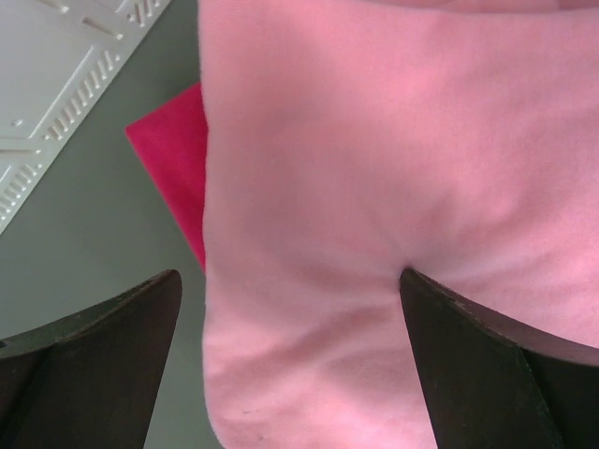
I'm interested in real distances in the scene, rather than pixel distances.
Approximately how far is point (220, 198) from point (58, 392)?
0.304ft

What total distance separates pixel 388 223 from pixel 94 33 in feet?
0.524

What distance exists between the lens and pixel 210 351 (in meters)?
0.171

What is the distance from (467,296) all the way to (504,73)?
0.079 m

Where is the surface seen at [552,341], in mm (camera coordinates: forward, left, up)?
(79, -55, -25)

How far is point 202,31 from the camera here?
138mm

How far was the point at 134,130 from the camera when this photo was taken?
174 mm

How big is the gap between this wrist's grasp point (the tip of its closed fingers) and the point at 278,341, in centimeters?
3.1

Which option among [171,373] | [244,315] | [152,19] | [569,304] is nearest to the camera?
[569,304]

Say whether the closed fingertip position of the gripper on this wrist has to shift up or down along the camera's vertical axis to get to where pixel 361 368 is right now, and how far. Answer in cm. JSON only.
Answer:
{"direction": "down", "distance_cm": 3.8}

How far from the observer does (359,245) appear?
14.1cm

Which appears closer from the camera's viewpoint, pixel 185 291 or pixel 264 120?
pixel 264 120

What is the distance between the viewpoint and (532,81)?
0.121 meters

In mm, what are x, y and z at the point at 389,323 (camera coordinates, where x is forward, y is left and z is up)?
(148, -36, -39)

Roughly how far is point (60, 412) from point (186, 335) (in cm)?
16.0

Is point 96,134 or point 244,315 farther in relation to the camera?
point 96,134

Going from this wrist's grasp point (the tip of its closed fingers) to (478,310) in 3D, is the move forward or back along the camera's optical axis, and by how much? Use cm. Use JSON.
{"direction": "back", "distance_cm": 4.8}

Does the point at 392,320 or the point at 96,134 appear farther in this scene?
the point at 96,134

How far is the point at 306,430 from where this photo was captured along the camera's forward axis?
0.542 ft

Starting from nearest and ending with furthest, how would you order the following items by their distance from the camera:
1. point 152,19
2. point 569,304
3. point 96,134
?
point 569,304 < point 152,19 < point 96,134

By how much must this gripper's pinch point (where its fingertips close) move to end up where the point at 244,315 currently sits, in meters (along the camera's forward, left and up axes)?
(0.009, 0.020, -0.018)

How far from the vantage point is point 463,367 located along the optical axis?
0.308ft

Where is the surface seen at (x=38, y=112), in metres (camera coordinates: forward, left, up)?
(0.180, 0.130, 0.057)

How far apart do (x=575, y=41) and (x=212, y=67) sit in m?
0.123

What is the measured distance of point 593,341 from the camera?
0.124 m

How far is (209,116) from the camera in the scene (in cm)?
14.4

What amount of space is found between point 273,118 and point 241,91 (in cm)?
1.6
